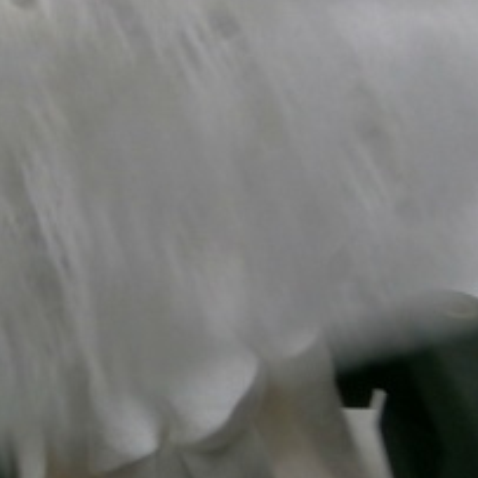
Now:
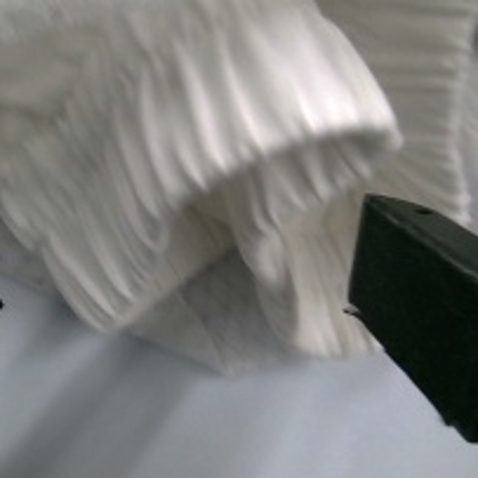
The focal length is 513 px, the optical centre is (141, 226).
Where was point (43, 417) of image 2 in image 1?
out of view
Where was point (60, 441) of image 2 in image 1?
out of view
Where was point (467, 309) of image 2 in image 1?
on the gripper
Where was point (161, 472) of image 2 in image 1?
out of view
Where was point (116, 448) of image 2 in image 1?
out of view
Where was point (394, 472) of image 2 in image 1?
out of view
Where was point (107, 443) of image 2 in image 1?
out of view
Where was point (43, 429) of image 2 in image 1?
out of view
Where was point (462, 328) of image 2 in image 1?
on the gripper
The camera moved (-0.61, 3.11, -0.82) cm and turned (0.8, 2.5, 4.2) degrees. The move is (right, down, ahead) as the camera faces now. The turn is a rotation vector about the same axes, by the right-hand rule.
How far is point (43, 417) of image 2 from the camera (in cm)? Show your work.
Match in image 1: out of view, so can't triangulate
Depth by eye ≈ 11.8 cm
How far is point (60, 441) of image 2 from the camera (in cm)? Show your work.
Match in image 1: out of view, so can't triangulate
Depth by eye ≈ 11.6 cm
